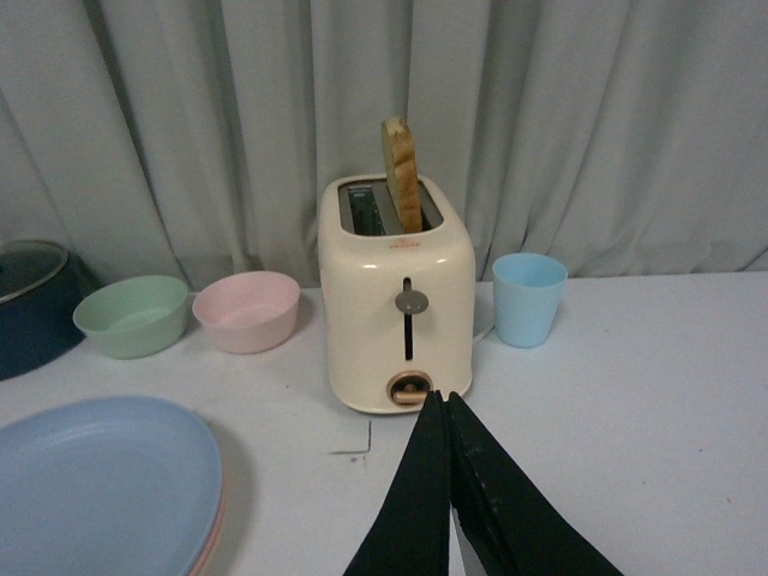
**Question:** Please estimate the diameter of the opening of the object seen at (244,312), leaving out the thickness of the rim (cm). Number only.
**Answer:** 10.9

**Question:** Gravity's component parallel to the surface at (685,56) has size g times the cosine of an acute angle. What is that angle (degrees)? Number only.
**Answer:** 5

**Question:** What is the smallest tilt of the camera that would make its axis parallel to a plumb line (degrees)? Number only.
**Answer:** 60

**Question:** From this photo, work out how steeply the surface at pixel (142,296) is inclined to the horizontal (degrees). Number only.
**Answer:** 66

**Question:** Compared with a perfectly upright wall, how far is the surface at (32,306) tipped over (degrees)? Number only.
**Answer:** 4

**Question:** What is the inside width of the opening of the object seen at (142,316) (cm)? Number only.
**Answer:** 11.3

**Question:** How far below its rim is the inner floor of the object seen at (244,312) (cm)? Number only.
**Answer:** 4.1

